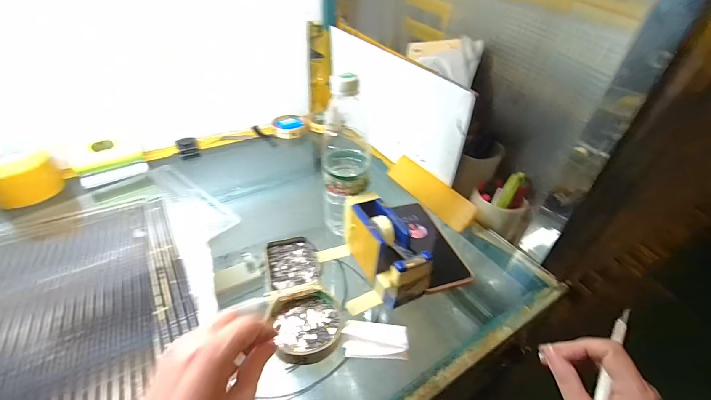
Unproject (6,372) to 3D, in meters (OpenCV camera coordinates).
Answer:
(-0.341, 0.169, 0.305)

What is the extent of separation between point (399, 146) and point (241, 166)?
35.5 centimetres

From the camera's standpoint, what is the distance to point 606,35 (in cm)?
38.0

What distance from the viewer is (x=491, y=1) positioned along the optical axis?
1.733ft

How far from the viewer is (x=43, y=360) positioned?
1.031 feet

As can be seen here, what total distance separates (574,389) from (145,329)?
0.438 meters

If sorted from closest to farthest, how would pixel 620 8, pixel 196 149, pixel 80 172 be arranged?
pixel 620 8 < pixel 80 172 < pixel 196 149

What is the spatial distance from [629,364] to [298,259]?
1.165 feet

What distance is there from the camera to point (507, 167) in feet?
1.814

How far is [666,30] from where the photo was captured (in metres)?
0.272

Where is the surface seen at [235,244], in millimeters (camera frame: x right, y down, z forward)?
(-269, 98, 699)

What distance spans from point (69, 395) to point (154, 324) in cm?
8.3

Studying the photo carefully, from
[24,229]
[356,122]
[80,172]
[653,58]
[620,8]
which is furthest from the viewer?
[356,122]

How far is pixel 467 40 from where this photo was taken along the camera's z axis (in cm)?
51.5

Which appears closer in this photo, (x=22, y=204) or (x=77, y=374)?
(x=77, y=374)

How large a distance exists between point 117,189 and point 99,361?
36.8cm

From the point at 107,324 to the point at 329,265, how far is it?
1.215 feet

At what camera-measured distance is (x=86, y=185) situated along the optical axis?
1.787 ft

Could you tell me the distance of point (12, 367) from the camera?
30.9cm

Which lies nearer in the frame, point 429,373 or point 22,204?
point 429,373

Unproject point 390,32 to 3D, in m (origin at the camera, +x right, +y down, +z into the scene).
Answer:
(0.090, -0.432, 0.806)

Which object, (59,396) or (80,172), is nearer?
(59,396)

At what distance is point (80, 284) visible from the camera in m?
0.387
